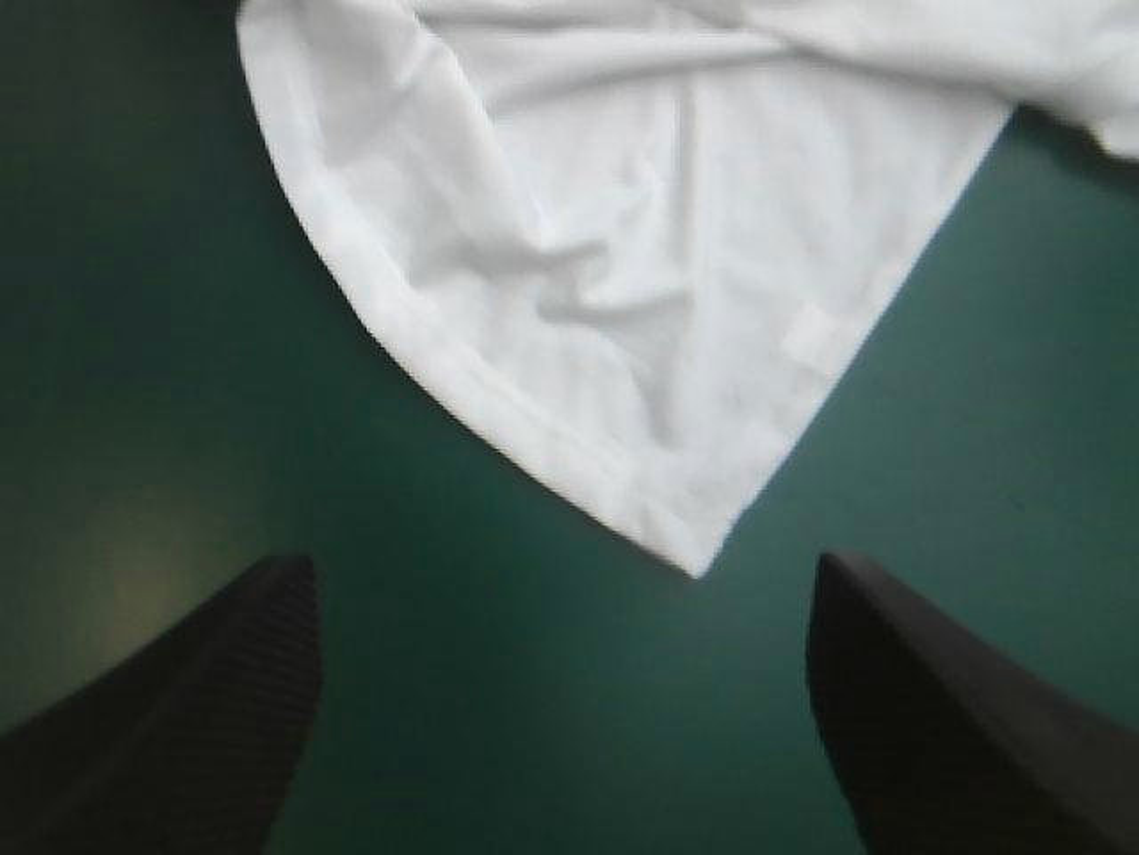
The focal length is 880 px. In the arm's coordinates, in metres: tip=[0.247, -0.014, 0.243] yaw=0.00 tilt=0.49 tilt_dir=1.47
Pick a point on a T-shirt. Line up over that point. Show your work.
T-shirt: at (659, 234)
Going straight down, the gripper lands at: (540, 542)
Offset right in the image ≈ 0.043 m
Offset up in the image ≈ 0.104 m
Image right, in the arm's axes = (cos(yaw), sin(yaw)) = (cos(0.00), sin(0.00)) = (1.000, 0.000)
Image up, in the arm's axes = (-sin(yaw), cos(yaw)) = (0.000, 1.000)
Move = offset right × image right + offset up × image up = 0.043 × (1.000, 0.000) + 0.104 × (0.000, 1.000) = (0.043, 0.104) m
Goal = tip + move = (0.247, -0.014) + (0.043, 0.104) = (0.290, 0.090) m
Length of the move = √(0.043² + 0.104²) = 0.113 m
Lined up to begin with (within 0.02 m)? 0.113 ≥ 0.02, so no
